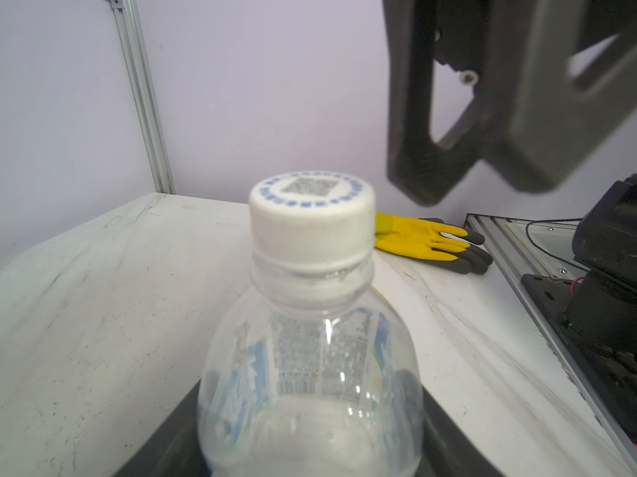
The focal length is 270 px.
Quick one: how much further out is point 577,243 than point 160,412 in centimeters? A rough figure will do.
5 centimeters.
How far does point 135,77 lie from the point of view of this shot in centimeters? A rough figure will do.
56 centimeters.
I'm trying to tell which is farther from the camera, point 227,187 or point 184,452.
Point 227,187.
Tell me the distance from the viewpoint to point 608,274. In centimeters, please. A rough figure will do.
26 centimeters.
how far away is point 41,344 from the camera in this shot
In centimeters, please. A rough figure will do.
26 centimeters.
